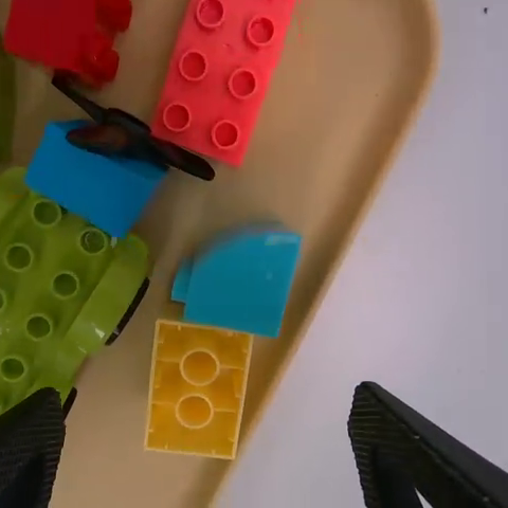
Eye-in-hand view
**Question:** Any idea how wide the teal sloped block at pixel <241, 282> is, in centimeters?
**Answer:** About 3.6 centimeters

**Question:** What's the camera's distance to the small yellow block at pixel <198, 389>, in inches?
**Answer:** About 5.5 inches

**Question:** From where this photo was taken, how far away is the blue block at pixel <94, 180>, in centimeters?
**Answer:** About 11.5 centimeters

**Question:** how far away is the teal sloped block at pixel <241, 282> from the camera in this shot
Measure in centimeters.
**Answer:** About 12.2 centimeters

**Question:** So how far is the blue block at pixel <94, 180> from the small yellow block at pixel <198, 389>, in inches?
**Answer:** About 3.0 inches

